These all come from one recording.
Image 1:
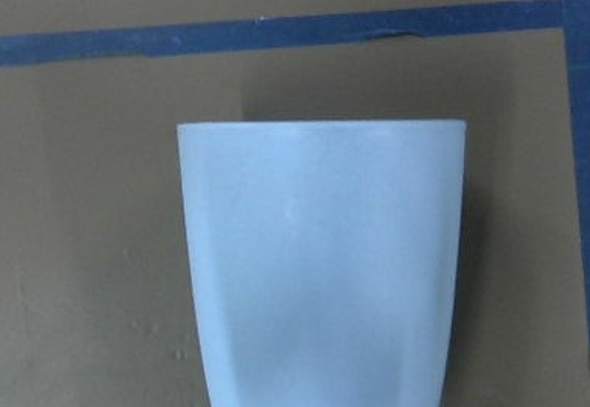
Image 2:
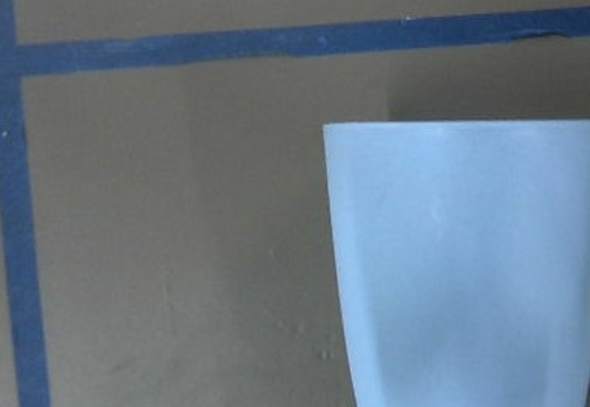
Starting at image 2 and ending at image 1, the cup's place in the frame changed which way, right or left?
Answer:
Left.
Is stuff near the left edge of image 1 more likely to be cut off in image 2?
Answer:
No.
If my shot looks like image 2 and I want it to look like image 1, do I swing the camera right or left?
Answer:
Right.
